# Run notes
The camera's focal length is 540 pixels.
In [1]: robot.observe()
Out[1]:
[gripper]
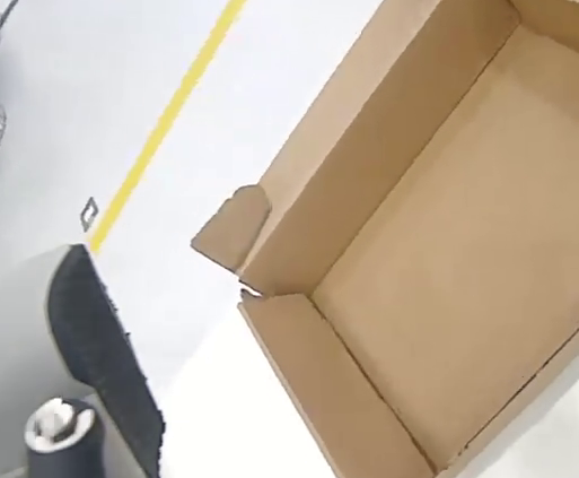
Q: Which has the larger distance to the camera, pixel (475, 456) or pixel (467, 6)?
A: Pixel (467, 6)
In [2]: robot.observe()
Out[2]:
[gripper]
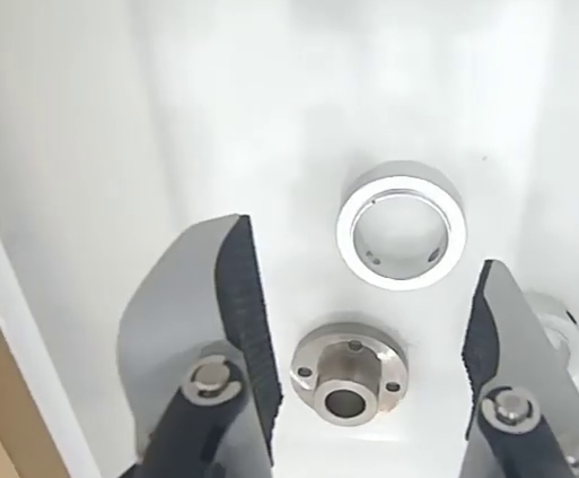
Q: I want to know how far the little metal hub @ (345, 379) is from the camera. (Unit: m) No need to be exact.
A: 0.23 m
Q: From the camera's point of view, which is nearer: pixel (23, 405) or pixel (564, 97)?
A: Pixel (564, 97)
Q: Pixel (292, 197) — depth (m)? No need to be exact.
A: 0.22 m
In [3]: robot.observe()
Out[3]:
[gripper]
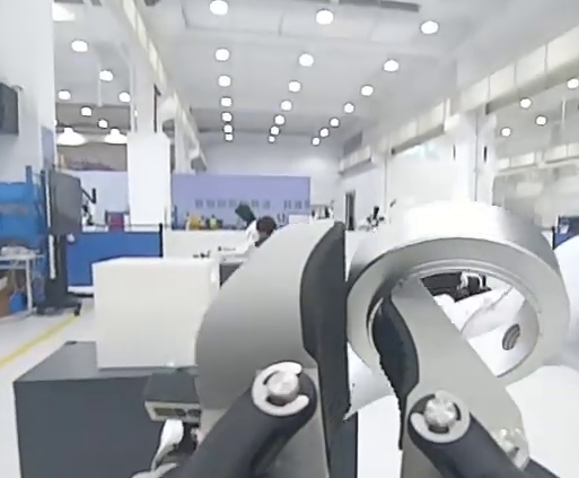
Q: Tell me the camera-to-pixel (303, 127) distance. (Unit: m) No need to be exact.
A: 8.52 m
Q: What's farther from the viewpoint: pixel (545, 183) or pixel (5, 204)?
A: Pixel (545, 183)
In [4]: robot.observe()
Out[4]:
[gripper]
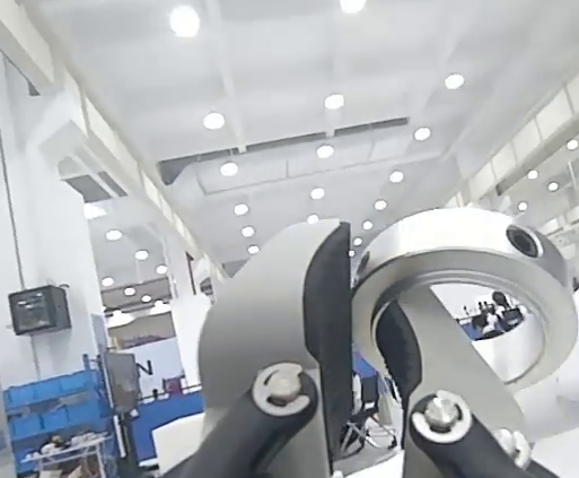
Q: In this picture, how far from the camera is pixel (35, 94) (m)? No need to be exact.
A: 5.91 m
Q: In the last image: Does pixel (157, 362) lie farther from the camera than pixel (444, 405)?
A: Yes
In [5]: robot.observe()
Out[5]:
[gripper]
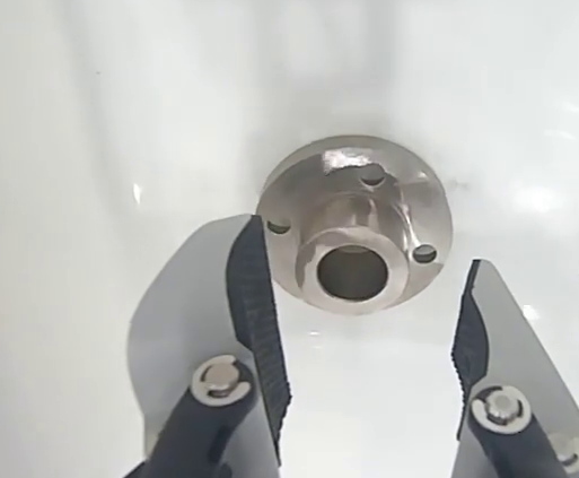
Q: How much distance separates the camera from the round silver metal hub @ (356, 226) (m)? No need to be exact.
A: 0.13 m
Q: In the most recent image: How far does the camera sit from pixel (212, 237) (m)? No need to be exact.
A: 0.12 m
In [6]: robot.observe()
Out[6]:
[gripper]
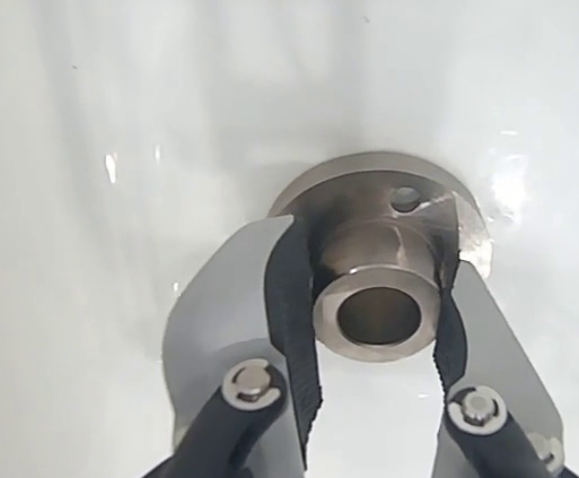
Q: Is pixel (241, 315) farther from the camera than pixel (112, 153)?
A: No
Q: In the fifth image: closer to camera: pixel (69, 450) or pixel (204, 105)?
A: Pixel (204, 105)
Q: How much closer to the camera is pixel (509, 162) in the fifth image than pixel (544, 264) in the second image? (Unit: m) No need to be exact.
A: 0.07 m
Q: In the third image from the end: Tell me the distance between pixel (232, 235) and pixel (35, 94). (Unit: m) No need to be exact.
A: 3.92 m
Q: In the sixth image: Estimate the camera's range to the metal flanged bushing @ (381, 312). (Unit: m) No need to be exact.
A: 0.11 m
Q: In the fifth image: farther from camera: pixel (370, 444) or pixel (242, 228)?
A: Pixel (370, 444)
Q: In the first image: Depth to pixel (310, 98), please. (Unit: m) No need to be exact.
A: 1.63 m
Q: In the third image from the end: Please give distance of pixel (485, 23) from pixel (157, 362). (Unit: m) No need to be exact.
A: 6.47 m
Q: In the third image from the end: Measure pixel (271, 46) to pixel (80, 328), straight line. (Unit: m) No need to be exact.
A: 3.77 m
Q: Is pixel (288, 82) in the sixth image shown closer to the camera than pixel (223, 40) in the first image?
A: Yes
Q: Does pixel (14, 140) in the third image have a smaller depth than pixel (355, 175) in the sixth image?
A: No
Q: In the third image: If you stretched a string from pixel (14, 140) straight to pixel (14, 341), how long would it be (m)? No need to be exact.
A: 2.02 m
